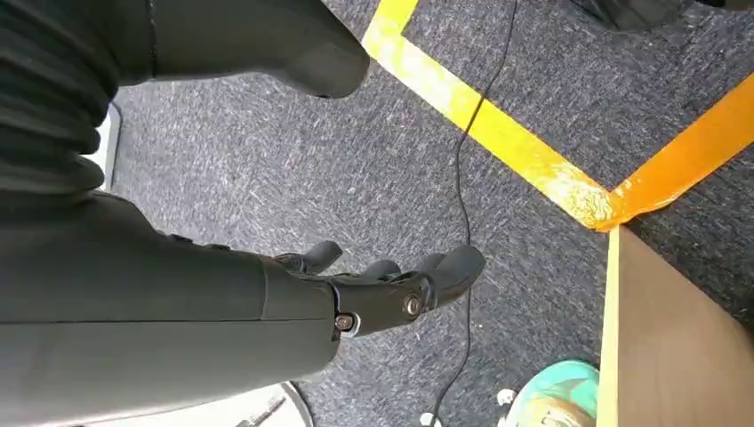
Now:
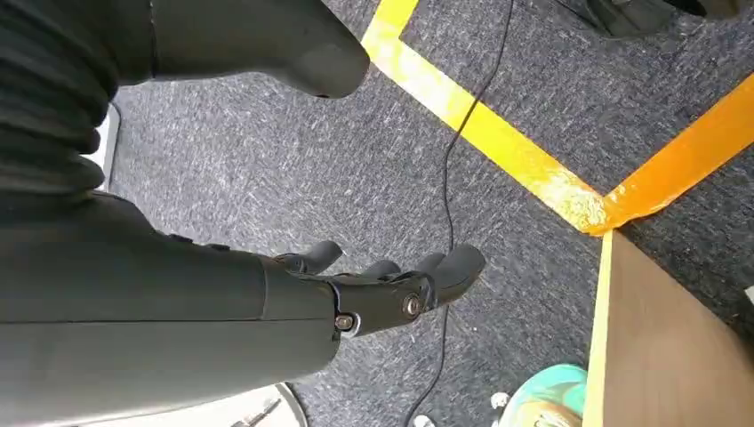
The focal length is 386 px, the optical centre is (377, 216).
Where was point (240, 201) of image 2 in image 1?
[242, 200]
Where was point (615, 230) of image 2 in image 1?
[622, 226]
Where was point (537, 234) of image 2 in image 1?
[542, 230]
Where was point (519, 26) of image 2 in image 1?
[523, 20]
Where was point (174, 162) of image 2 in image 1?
[176, 162]
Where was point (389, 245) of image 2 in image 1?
[393, 242]
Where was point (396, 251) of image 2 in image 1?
[400, 249]
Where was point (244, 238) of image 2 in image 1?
[247, 238]
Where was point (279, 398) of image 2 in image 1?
[284, 396]
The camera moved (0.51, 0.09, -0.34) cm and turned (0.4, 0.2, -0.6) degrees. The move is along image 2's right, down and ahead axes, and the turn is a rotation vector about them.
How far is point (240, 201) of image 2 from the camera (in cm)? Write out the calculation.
Same point in image 1: (242, 200)
Lens distortion: small
With the camera's turn undone = (242, 200) rotated by (-0.4, -0.2, 0.6) degrees = (241, 201)
Disparity in x = 241 - 240 = 1 px, too small to triangulate
Estimated depth ≈ 95.8 cm
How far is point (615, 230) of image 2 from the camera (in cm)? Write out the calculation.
Same point in image 1: (622, 226)
Lens distortion: small
With the camera's turn undone = (622, 226) rotated by (-0.4, -0.2, 0.6) degrees = (620, 231)
Disparity in x = 620 - 615 = 5 px, too small to triangulate
Estimated depth ≈ 54.1 cm
